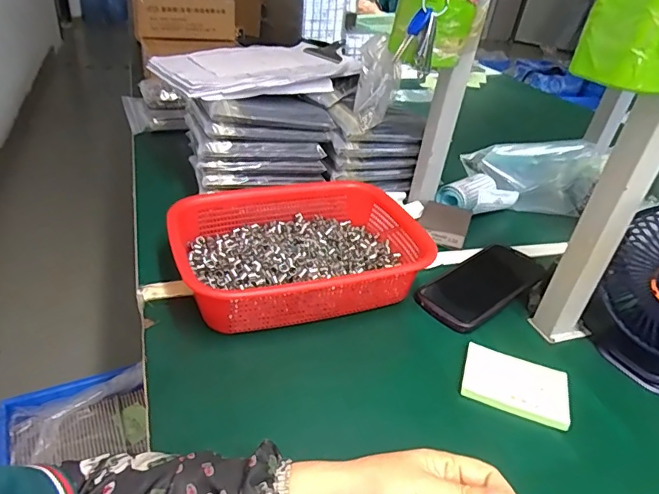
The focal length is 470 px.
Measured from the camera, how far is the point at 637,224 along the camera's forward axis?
1.628 feet

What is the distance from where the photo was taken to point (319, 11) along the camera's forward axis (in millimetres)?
1720

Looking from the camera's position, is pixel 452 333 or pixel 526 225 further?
pixel 526 225

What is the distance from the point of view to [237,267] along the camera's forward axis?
0.512 meters

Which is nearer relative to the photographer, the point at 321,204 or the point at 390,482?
the point at 390,482

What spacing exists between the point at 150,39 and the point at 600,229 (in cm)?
131.0

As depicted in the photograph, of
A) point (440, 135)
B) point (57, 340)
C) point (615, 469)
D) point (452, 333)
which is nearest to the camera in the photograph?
point (615, 469)

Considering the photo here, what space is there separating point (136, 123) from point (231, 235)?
0.549 metres

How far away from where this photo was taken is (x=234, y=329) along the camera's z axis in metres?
0.487

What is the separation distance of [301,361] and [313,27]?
5.053ft

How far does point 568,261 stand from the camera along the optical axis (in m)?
0.511

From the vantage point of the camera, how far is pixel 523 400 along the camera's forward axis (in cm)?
46.6

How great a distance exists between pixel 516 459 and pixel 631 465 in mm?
105

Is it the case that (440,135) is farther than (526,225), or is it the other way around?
(526,225)

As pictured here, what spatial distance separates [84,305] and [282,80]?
5.420 feet

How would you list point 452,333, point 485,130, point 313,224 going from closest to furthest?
1. point 452,333
2. point 313,224
3. point 485,130

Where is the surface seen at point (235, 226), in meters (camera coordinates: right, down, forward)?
(-0.125, -0.028, 0.623)

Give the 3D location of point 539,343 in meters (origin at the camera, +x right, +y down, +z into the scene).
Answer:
(0.235, 0.109, 0.552)

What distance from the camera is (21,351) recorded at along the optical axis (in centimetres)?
148.3

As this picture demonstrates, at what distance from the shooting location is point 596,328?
1.930 ft

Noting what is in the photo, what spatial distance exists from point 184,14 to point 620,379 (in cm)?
133.5

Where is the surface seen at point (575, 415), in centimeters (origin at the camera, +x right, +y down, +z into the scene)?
(23.2, 16.0, 46.7)

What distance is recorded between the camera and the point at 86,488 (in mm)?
288
